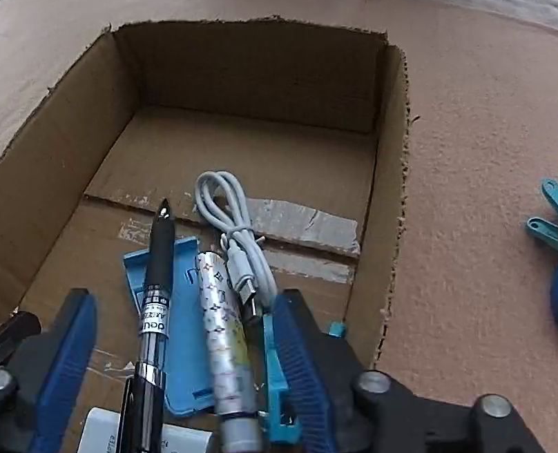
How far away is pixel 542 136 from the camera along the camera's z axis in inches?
9.36

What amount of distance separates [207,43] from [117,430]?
19.4 cm

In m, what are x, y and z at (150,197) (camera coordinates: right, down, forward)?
(-0.068, -0.015, 0.218)

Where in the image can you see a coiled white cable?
[233,221]

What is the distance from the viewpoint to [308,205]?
0.21 metres

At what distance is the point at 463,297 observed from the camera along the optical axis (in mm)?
187

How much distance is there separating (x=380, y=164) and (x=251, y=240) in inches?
2.88

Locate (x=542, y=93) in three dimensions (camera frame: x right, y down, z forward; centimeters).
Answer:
(19.9, -8.8, 25.9)

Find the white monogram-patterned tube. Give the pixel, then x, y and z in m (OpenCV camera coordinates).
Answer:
[223,338], at (-0.020, 0.043, 0.158)

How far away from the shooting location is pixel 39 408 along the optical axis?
0.06 metres

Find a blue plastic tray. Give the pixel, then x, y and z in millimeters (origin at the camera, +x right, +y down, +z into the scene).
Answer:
(181, 317), at (-40, 40, 176)

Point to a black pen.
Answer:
(150, 331)

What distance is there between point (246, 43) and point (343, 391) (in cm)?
18.5

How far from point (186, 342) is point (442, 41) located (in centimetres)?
28.1

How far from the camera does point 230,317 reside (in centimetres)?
16.5

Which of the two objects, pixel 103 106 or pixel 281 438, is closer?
pixel 281 438

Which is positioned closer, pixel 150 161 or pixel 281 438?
pixel 281 438

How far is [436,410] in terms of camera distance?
0.264 ft

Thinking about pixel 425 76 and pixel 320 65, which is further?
pixel 425 76

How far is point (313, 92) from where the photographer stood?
0.730 feet

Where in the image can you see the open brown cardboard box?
(392, 193)

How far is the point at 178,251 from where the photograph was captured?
0.651ft
